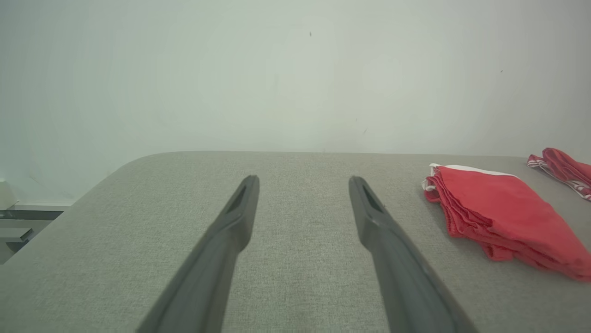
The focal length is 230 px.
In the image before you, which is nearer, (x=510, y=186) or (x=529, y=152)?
(x=510, y=186)

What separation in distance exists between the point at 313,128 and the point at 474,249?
0.494m

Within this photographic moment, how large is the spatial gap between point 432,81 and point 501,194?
46.8cm

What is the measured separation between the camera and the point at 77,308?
189 mm

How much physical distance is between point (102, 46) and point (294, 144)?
550 mm

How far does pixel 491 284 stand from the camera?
0.228 meters

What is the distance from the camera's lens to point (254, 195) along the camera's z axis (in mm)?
100

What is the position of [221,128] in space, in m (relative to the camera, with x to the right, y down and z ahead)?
(-0.215, -0.138, 0.646)

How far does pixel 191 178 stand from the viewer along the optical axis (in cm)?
38.4

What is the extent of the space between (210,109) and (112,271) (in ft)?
1.606

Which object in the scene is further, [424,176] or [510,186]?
[424,176]

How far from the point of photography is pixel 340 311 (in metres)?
0.202

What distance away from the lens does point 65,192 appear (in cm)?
70.3

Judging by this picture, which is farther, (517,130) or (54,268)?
(517,130)

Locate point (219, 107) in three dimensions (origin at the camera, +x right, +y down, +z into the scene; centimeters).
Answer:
(-21.4, -19.2, 61.7)

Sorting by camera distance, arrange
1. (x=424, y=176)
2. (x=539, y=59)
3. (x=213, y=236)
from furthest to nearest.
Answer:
(x=539, y=59)
(x=424, y=176)
(x=213, y=236)

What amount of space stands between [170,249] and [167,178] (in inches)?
6.85

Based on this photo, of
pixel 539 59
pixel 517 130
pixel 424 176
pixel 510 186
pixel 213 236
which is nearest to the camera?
pixel 213 236

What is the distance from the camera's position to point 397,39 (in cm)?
57.1

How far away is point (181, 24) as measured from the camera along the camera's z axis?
522mm

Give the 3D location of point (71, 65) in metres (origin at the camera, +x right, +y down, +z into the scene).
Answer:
(-0.577, -0.285, 0.537)

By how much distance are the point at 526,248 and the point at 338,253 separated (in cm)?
20.4

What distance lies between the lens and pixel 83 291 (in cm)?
20.4
